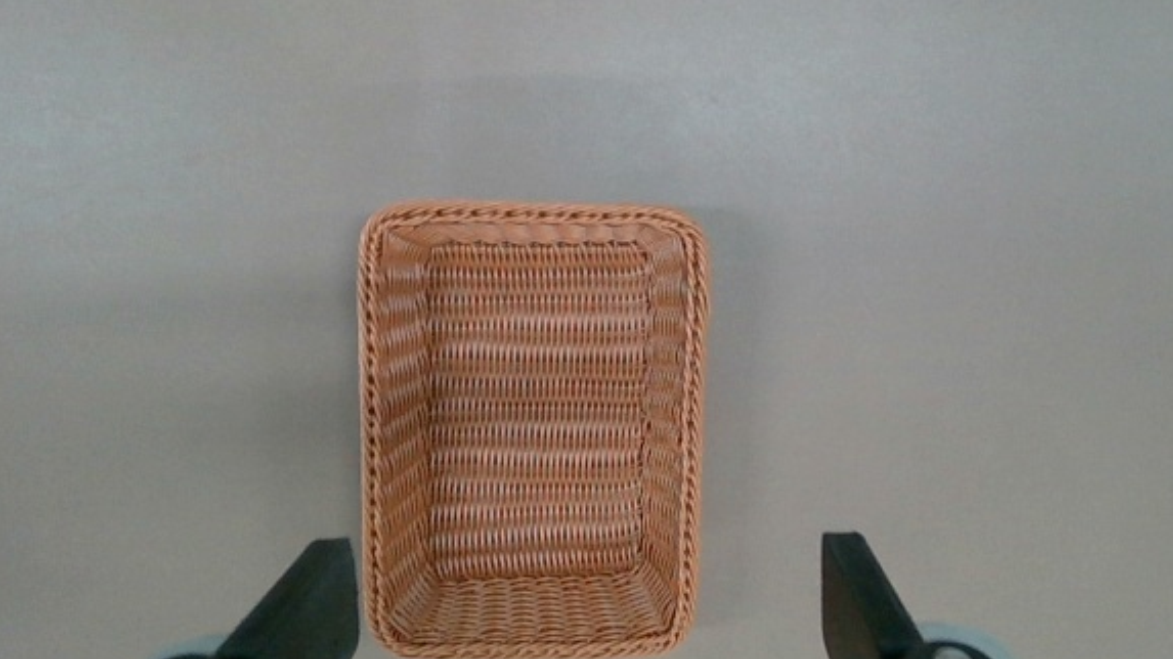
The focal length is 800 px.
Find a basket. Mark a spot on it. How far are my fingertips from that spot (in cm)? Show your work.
Where the fingertips would meet: at (589, 549), depth ≈ 16.4 cm
Basket: at (535, 330), depth ≈ 61.7 cm
Ahead = object depth − fingertip depth = 61.7 − 16.4 = 45.3 cm
Right of the fingertips ≈ -7.2 cm
Down from the fingertips ≈ -0.6 cm
Straight-line distance = √(ahead² + right² + down²) = √(45.3² + (-7.2)² + (-0.6)²) = 45.9 cm
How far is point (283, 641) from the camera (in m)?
0.118
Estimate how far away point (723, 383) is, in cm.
63.5
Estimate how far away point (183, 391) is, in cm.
61.6
